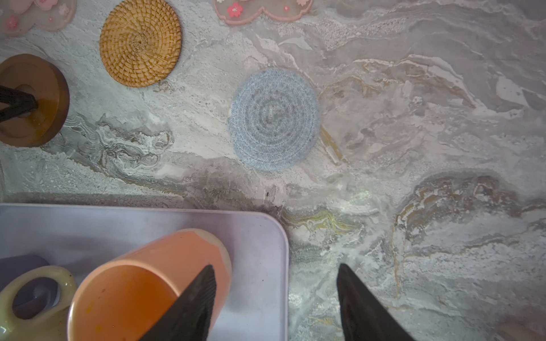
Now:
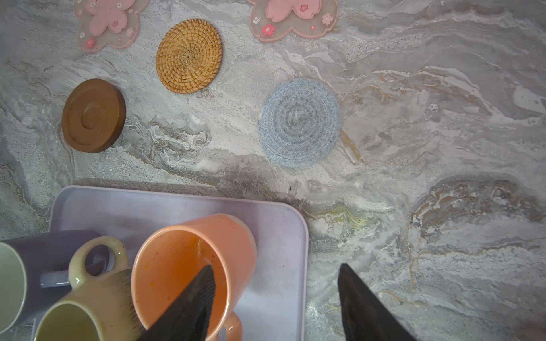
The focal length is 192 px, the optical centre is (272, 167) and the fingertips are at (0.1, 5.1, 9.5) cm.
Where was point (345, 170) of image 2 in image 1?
[326, 171]
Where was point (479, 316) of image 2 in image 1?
[462, 315]
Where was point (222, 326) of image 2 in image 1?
out of view
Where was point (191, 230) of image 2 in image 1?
[141, 264]
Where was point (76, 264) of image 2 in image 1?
[1, 309]
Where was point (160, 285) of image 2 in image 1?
[112, 327]
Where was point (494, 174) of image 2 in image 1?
[477, 170]
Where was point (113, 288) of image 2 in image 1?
[54, 332]
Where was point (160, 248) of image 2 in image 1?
[107, 284]
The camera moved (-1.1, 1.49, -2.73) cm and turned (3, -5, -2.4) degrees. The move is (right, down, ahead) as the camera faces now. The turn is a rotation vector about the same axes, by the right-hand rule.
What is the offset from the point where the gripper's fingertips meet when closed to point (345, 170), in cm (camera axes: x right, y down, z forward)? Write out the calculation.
Same point in image 1: (326, 171)
Lens distortion: small
Corrected for the turn = (326, 171) rotated by (-3, 5, 2.4) degrees = (344, 184)
Disparity in y = 184 - 170 = 14 px
Pixels from centre = 184 - 167 = 17 px
Depth = (focal length * move down - pixels from centre * move ahead) / disparity = (192 * 1.49 - 17 * (-2.73)) / 14 = (286.08 - (-46.41)) / 14 = 332.49 / 14 = 23.7 cm
Right of the camera = (x - centre x) * depth / focal length = (345 - 272) * 23.7 / 192 = 9.0 cm
Down from the camera = (y - centre y) * depth / focal length = (170 - 167) * 23.7 / 192 = 0.4 cm
From the fingertips = (right, down, depth) - fingertips = (9.0, 0.4, 23.7) - (0.1, 5.1, 9.5) = (8.9, -4.7, 14.2) cm
Would closing now pinch that exact spot? no
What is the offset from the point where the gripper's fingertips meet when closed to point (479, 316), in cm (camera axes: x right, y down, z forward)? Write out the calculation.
Same point in image 1: (462, 315)
Lens distortion: small
Corrected for the turn = (462, 315) rotated by (-3, 5, 2.4) degrees = (501, 358)
Disparity in y = 358 - 316 = 42 px
Pixels from centre = 358 - 167 = 191 px
Depth = (focal length * move down - pixels from centre * move ahead) / disparity = (192 * 1.49 - 191 * (-2.73)) / 42 = (286.08 - (-521.43)) / 42 = 807.51 / 42 = 19.2 cm
Right of the camera ~ 20.7 cm
Down from the camera ~ 14.0 cm
From the fingertips = (right, down, depth) - fingertips = (20.7, 14.0, 19.2) - (0.1, 5.1, 9.5) = (20.6, 8.9, 9.7) cm
Would closing now pinch that exact spot? no
